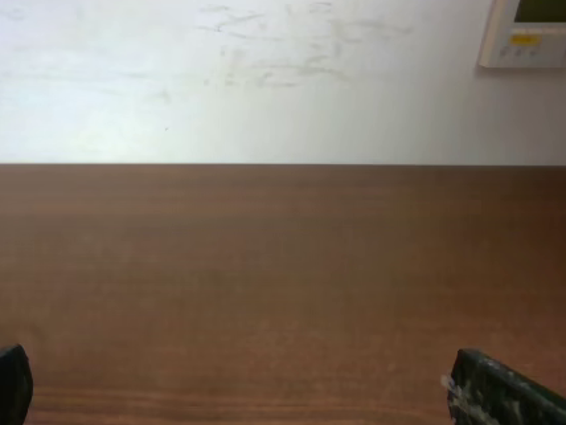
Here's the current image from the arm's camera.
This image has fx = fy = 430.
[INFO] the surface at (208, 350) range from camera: 12.4 in
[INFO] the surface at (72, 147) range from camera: 23.1 in
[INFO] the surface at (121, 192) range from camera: 20.8 in
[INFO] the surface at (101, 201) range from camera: 19.9 in
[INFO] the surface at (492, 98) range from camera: 24.3 in
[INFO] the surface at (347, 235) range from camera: 18.5 in
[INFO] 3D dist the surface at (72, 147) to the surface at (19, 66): 4.8 in
